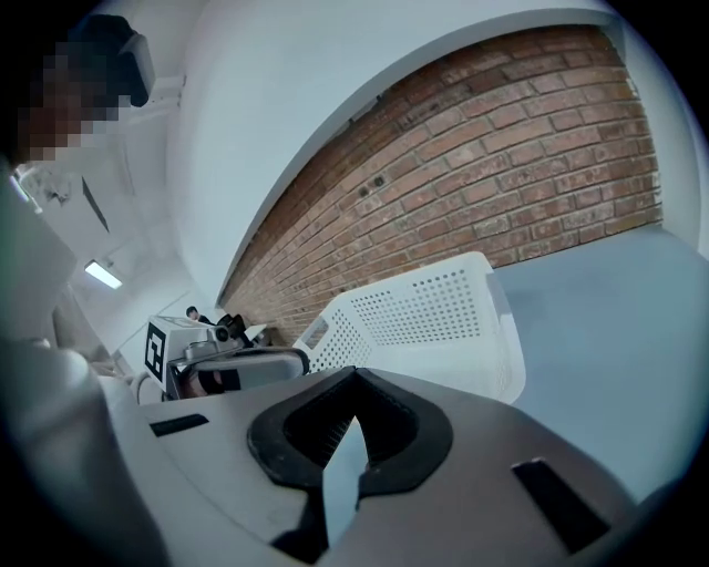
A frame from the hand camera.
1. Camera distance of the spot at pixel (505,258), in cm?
45.1 cm
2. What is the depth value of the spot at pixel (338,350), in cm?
39.5 cm
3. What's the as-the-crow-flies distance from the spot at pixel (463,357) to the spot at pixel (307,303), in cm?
105.3 cm
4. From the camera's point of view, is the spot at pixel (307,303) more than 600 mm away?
Yep
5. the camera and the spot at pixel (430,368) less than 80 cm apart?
Yep
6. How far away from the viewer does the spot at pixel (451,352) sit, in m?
0.351 m
